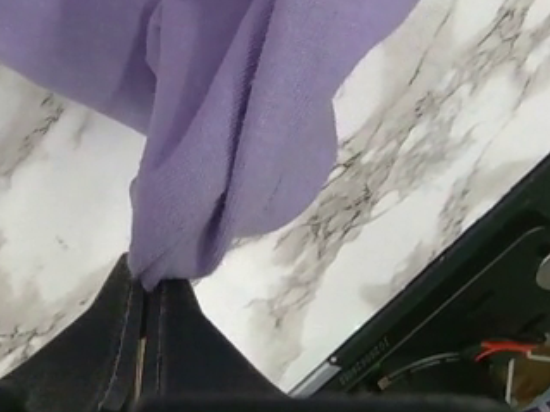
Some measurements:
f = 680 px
1. how far away is point column 476, row 390 from the camera in this shot
No need to be exact.
318 millimeters
2. What's the camera depth reading for point column 345, row 238? No need to be exact.
266 millimeters
3. What's the range from the camera to point column 68, row 185? No need to be exact.
209 millimeters
